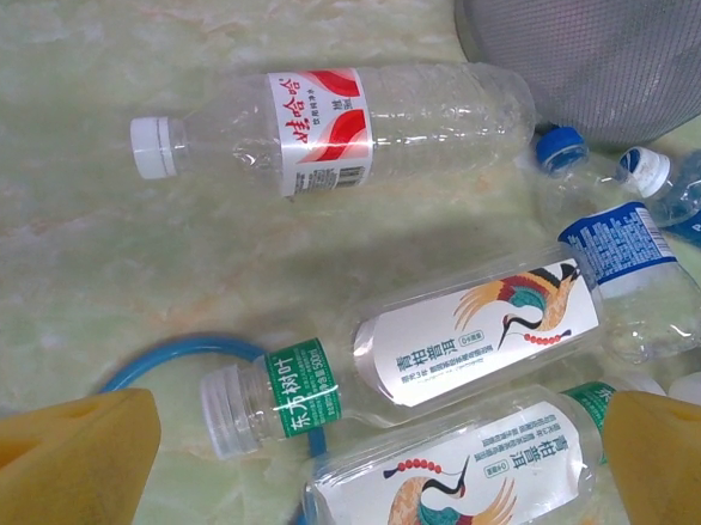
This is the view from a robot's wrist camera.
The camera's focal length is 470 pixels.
Operator question: how far should I jog the arm left/right and up/down to center on the red-label bottle at pixel [319, 130]?
(a) 3.2 centimetres to the right, 0.3 centimetres up
(b) 3.2 centimetres to the left, 0.3 centimetres up
b
Shift needed to aim at the bin at pixel [625, 35], excluding any forward motion?
(a) 13.0 centimetres to the right, 4.5 centimetres down
(b) 13.0 centimetres to the left, 4.5 centimetres down
(c) 13.0 centimetres to the left, 4.5 centimetres up
(d) 13.0 centimetres to the right, 4.5 centimetres up
d
Teleop check — nudging the hand 7 centimetres forward, would it still be short of the blue-label bottle at pixel [625, 256]?
(a) No
(b) Yes
b
Where does the blue-label bottle at pixel [625, 256] sit laterally compared with the fingertips?
(a) 13.9 centimetres to the right
(b) 13.9 centimetres to the left
a
How far forward of the tool tip is the bin at pixel [625, 35], along the tool axis?
(a) 20.6 centimetres
(b) 44.0 centimetres
a
